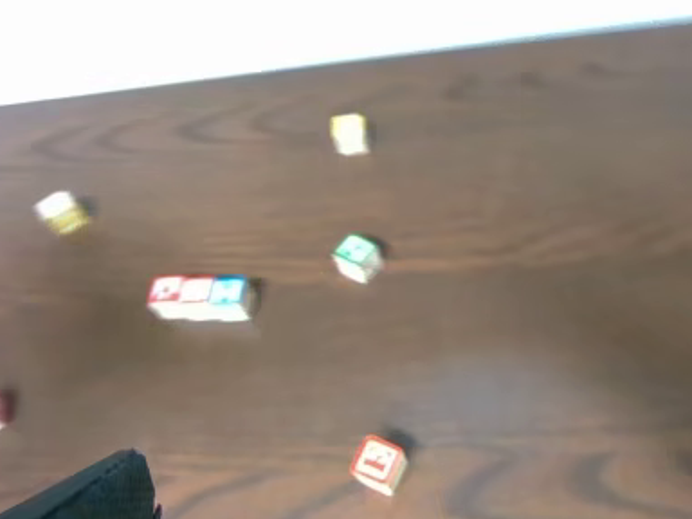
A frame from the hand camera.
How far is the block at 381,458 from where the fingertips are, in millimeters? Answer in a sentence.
The straight-line distance between the gripper tips and the block at 381,458 is 358 millimeters.
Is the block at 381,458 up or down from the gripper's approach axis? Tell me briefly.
You'd move down.
